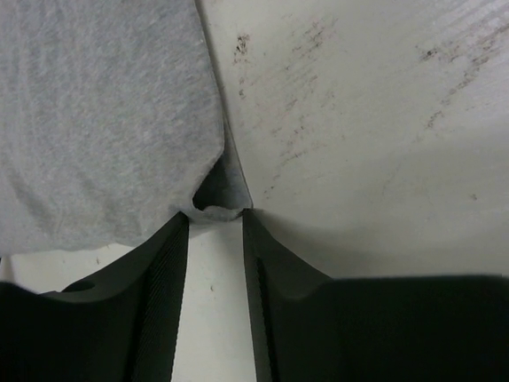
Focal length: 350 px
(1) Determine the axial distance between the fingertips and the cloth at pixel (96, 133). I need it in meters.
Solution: Still 0.075 meters.
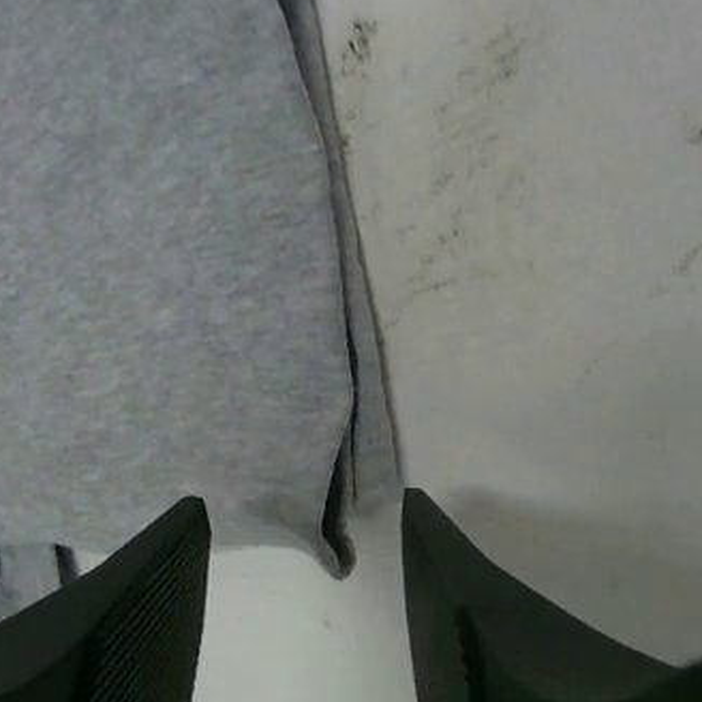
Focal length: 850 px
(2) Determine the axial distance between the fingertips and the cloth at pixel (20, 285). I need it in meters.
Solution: Still 0.106 meters.
